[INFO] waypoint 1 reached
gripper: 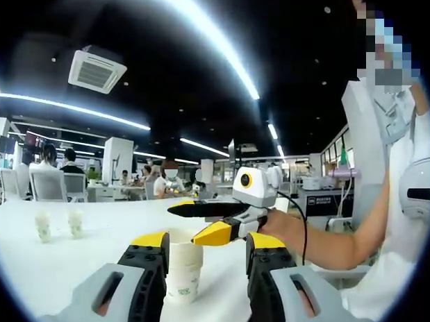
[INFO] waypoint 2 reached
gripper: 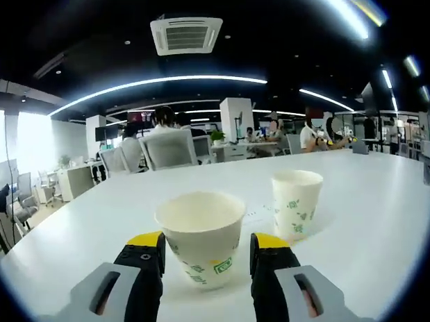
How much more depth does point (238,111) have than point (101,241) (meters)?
Approximately 5.18 m
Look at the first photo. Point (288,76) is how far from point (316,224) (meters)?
Approximately 2.69 m
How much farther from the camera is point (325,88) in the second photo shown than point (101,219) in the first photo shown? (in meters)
2.97 m
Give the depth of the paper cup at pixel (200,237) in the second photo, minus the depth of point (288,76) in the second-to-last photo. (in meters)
-2.00 m
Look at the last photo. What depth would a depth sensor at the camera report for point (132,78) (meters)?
Approximately 3.17 m
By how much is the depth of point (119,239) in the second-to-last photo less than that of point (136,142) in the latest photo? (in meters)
1.54 m
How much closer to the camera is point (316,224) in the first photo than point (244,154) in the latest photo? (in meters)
1.18 m
